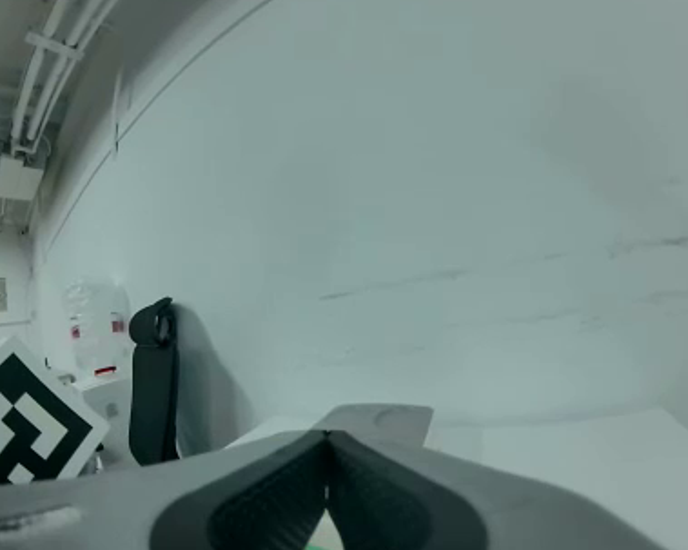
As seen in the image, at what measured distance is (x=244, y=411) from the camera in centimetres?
76.7

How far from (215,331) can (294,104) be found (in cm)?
72.9

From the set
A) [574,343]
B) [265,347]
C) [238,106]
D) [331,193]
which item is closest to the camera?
[574,343]

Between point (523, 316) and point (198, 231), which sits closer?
point (523, 316)

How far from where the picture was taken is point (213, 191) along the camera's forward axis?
0.83 m

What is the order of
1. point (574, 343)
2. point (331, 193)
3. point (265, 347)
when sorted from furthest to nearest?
point (265, 347) → point (331, 193) → point (574, 343)

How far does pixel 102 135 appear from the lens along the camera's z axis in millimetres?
1410

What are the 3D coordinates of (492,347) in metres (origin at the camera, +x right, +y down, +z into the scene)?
(0.291, 0.138, 0.489)

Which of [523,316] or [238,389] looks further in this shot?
[238,389]

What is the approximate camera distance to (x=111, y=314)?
1.08 meters

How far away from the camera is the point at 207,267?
0.83m

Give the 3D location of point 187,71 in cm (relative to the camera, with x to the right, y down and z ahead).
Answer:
(-67.0, -90.8, 95.3)

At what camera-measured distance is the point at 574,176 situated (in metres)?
0.43

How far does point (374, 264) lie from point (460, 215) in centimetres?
20.4

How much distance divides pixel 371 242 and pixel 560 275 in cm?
38.4

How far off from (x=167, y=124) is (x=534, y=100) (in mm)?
1305

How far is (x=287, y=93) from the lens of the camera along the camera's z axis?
0.71 m

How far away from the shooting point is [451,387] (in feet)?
1.70

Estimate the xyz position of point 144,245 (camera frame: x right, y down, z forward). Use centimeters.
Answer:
(-87.6, -13.8, 103.7)

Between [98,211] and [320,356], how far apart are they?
1.74 meters

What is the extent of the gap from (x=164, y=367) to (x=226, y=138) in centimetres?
75.7

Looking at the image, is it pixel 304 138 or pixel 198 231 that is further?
pixel 198 231

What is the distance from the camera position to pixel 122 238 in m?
1.15
